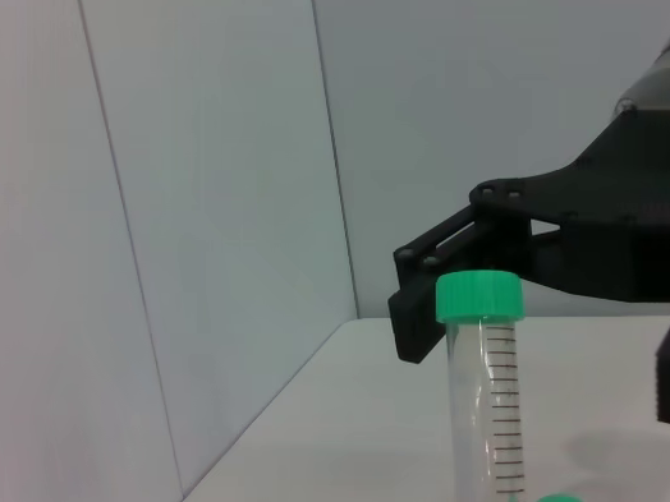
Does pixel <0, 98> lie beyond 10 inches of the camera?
yep

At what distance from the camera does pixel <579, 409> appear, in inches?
approximately 25.1 inches

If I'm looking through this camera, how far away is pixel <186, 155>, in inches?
approximately 23.3 inches

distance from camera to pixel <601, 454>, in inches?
approximately 22.4 inches

